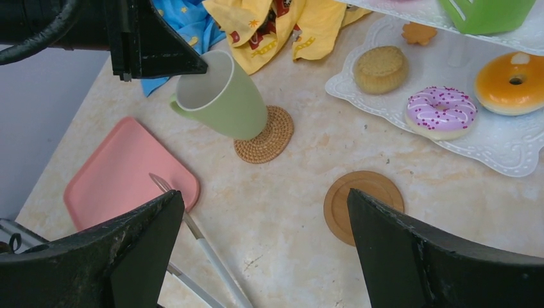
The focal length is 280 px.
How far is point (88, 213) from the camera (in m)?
0.528
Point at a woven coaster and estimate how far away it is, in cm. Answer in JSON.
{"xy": [266, 140], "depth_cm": 41.8}
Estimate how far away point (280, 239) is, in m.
0.354
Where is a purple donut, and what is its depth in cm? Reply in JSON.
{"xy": [442, 111], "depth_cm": 28.4}
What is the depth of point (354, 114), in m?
0.380
